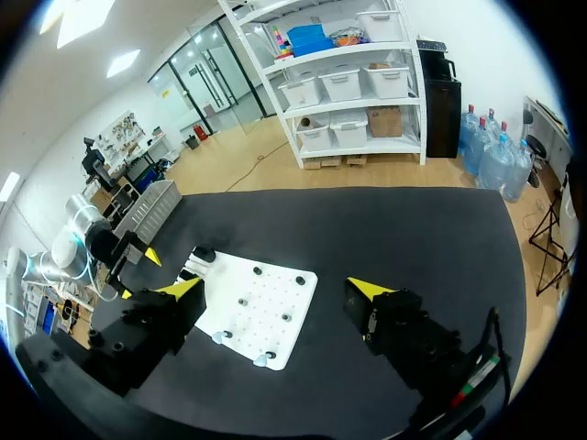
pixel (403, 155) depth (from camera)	1441 mm
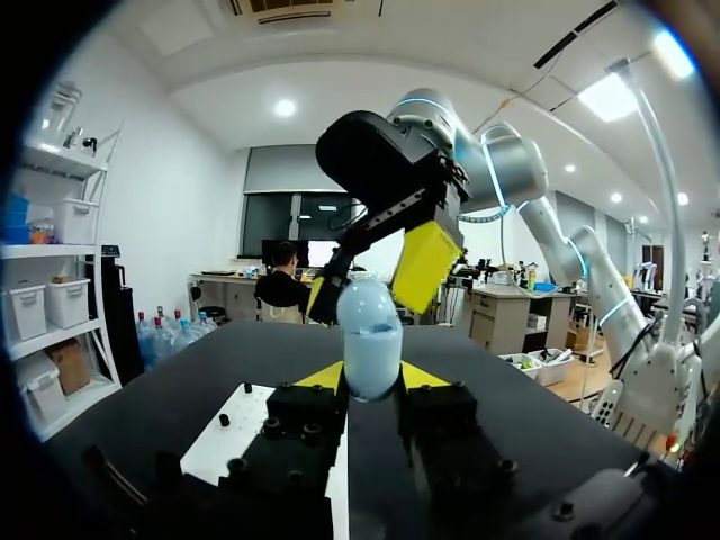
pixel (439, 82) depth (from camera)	1492 mm
